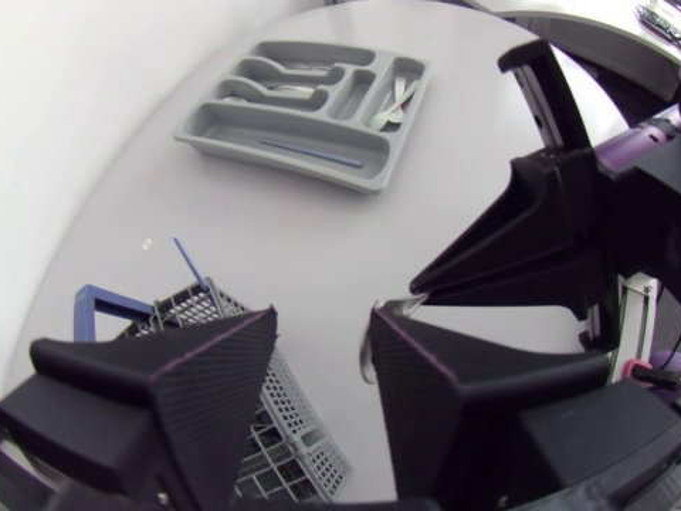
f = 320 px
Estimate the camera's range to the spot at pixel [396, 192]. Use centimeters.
40.3 cm

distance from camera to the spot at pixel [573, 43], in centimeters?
131.0 cm

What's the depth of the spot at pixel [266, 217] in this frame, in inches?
16.6 in

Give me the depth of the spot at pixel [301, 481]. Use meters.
0.185 m

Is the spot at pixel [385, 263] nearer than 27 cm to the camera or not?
nope

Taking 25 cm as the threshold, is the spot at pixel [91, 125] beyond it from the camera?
yep

